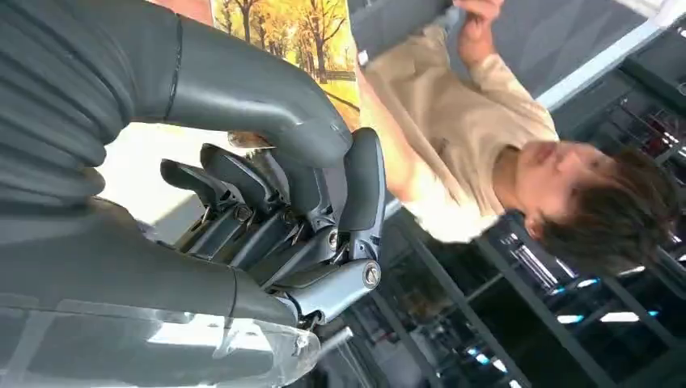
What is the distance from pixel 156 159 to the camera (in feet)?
1.580

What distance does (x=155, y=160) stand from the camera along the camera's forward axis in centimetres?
48.4
